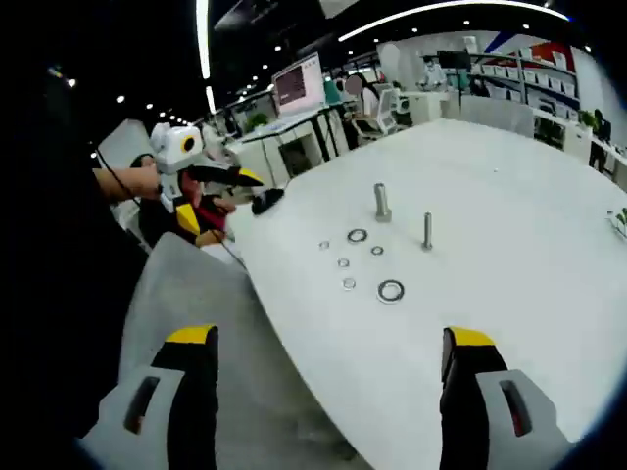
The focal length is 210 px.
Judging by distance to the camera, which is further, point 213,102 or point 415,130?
point 213,102

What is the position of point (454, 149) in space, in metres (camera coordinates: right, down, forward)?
(0.347, -0.236, 0.422)

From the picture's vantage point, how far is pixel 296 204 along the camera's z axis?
36.9cm

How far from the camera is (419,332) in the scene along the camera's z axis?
187 mm

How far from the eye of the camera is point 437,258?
24.0 cm

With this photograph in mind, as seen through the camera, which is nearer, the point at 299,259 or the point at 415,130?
the point at 299,259

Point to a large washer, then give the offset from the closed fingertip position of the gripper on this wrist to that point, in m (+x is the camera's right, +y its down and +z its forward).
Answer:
(391, 290), offset (0.078, -0.003, 0.102)

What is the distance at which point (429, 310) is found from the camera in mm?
199

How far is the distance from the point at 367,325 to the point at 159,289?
255 millimetres

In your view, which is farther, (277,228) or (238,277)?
(277,228)

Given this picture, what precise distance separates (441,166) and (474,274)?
0.874 ft

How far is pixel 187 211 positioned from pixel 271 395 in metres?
0.241

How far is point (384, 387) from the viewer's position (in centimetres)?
15.8

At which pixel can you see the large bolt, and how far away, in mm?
(381,203), 274 mm

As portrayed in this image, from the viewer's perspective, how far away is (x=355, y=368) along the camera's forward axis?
0.178 meters

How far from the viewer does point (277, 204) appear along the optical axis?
38.0 cm

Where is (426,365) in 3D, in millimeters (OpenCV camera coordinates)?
(107, 127, 161)

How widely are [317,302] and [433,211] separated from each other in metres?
0.226

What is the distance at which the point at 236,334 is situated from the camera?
22.3 cm
